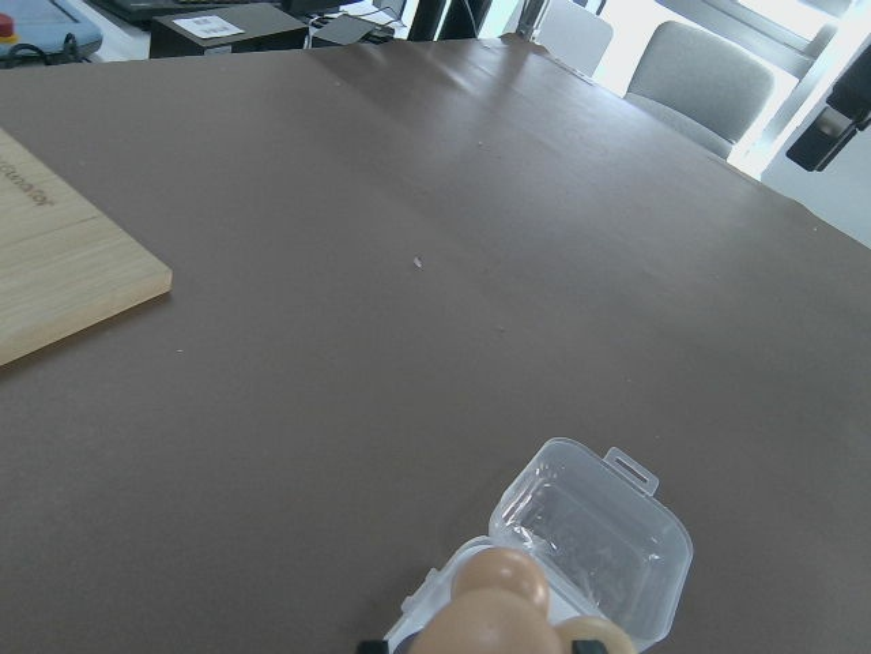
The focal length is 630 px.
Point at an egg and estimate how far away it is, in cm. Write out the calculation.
Position in the image: (506, 568)
Edges: (460, 568), (549, 585)
Span in the image = √((549 - 460)² + (585 - 568)²) = 91 px
True span ≈ 3.8 cm
Depth = focal length × true span / span in the image = 630 × 3.8 / 91 = 26.3 cm
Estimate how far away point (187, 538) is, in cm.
29.0
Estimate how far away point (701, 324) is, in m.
0.617
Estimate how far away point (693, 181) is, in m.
0.937
